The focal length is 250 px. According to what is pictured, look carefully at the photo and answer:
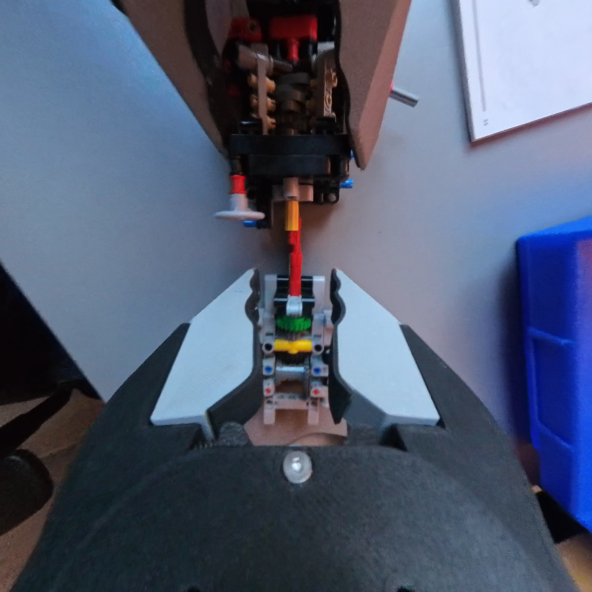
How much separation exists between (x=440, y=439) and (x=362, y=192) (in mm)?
146

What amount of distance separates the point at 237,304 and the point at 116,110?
14.3cm

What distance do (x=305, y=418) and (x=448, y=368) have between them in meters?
0.15

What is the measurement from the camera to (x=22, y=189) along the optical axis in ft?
0.50

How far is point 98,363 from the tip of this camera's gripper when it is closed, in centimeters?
15.9

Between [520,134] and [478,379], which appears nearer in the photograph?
[520,134]

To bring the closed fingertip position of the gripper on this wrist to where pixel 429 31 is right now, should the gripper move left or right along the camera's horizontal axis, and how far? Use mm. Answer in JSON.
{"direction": "right", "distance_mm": 77}

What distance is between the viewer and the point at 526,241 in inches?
5.83

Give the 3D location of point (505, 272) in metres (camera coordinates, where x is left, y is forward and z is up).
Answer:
(-0.152, 0.181, 0.017)

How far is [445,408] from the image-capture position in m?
0.07

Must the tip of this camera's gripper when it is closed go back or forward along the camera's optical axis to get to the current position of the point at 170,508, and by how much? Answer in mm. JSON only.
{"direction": "back", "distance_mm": 109}

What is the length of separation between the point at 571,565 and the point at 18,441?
0.66 m

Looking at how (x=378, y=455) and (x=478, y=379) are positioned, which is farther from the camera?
(x=478, y=379)

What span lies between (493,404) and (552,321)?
97mm

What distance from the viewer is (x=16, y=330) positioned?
9.26 inches

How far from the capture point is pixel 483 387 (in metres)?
0.20

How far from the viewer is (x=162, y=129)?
14.8cm

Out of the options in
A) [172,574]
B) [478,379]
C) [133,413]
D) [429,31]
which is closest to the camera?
[172,574]

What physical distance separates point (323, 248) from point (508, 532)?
5.82 inches

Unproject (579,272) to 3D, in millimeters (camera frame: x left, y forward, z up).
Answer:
(-147, 129, 12)

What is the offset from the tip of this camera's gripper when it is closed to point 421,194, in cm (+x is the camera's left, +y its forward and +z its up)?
(-8.4, 1.2, 5.3)

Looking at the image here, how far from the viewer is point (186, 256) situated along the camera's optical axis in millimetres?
167

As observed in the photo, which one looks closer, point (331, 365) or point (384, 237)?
point (331, 365)

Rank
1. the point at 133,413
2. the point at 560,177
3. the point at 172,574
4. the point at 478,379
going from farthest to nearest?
the point at 478,379
the point at 560,177
the point at 133,413
the point at 172,574

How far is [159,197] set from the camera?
0.16 meters

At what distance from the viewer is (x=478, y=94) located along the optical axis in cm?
14.8

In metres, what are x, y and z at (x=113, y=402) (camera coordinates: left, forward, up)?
(0.048, 0.065, -0.028)
